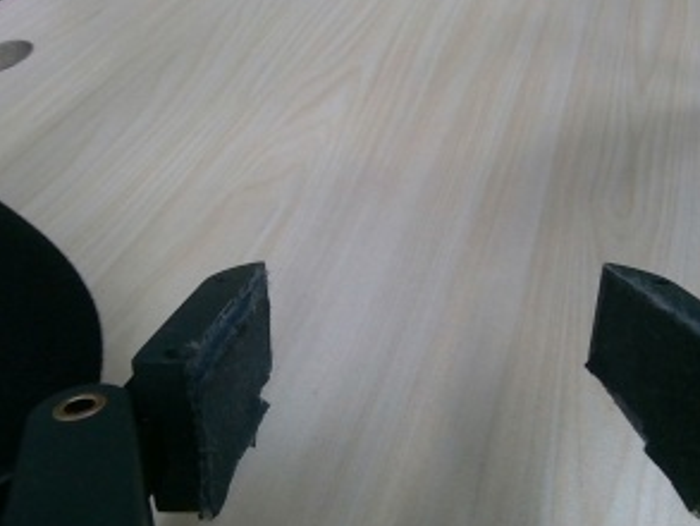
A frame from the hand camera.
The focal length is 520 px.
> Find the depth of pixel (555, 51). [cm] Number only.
32.1
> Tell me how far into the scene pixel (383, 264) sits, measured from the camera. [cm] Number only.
23.2
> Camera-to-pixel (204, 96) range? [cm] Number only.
33.9
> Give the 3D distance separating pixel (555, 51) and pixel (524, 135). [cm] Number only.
8.8
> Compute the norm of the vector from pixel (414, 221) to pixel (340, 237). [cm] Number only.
3.6
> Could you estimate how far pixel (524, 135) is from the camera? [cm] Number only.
27.5
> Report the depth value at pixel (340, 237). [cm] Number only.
24.6
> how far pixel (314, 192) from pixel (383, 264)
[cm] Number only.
6.1
